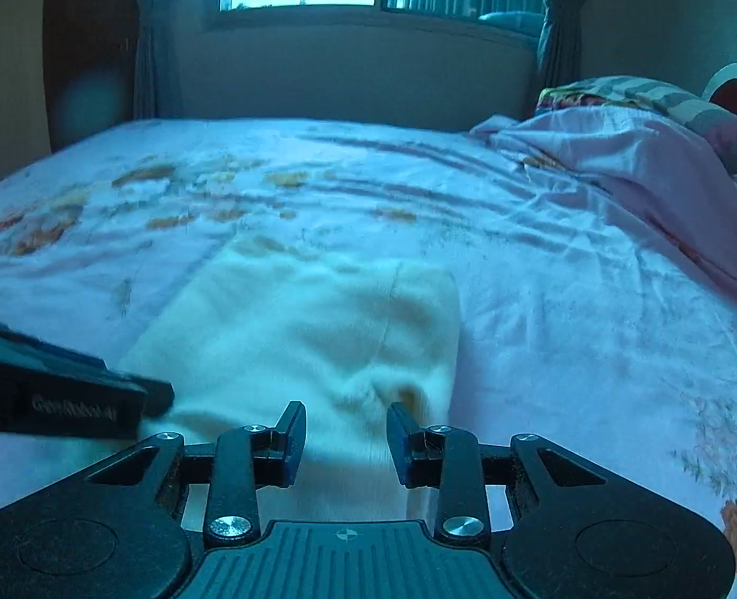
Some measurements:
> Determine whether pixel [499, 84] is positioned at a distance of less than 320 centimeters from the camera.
yes
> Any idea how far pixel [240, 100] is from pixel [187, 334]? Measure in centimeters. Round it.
Straight line: 184 centimeters.
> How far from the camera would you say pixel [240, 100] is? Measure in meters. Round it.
That's 1.70 meters.
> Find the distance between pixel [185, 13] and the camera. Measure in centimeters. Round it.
About 148 centimeters from the camera.
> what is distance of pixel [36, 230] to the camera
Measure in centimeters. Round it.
About 41 centimeters from the camera.
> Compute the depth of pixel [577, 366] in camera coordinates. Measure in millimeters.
Approximately 268 millimeters.
